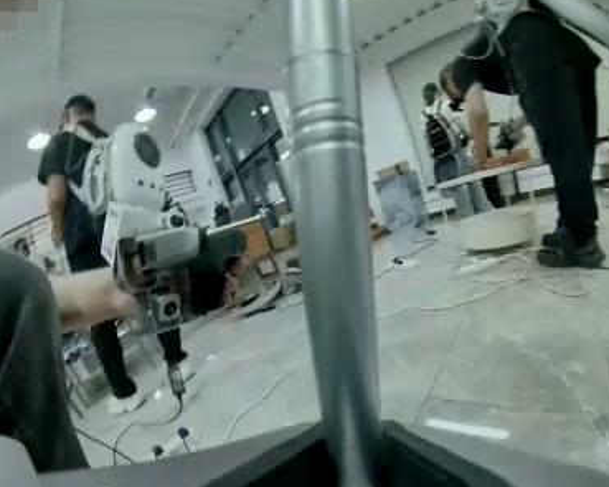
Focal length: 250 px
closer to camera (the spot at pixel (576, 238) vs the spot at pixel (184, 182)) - the spot at pixel (576, 238)
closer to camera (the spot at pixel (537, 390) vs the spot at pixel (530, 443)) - the spot at pixel (530, 443)
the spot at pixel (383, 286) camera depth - 135.9 cm
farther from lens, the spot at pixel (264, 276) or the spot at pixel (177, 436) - the spot at pixel (264, 276)
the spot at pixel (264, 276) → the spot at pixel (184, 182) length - 757.2 cm
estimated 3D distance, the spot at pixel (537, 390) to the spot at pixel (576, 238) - 75.0 cm
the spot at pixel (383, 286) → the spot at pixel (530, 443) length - 115.0 cm
